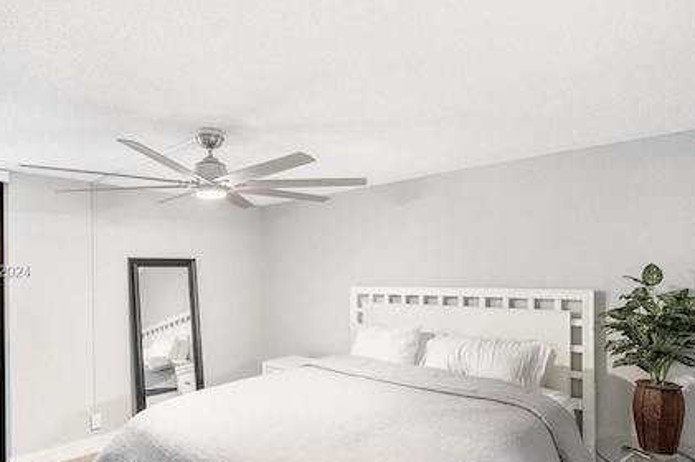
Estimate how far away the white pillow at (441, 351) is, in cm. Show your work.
Opposite edges: (426, 342), (468, 342)
Physical size ≈ 31.1 cm
Apparent size = 468 − 426 = 42 px
Focal length ≈ 450 px
Depth = focal length × physical size ÷ apparent size = 450 × 31.1 ÷ 42 = 333.2 cm
